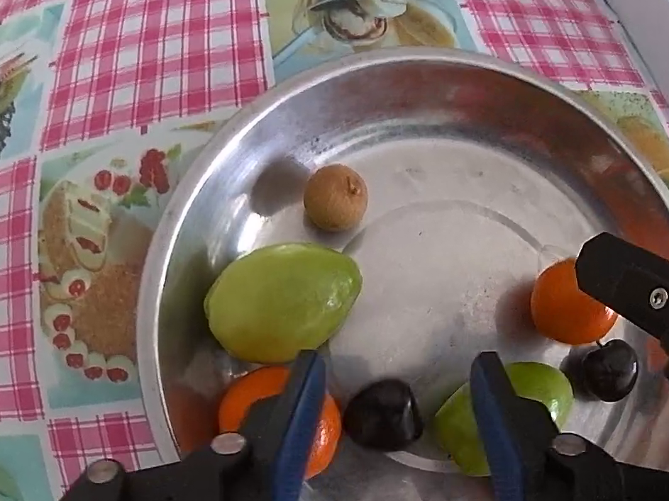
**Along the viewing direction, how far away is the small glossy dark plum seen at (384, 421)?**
143 millimeters

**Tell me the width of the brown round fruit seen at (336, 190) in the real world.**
24 millimeters

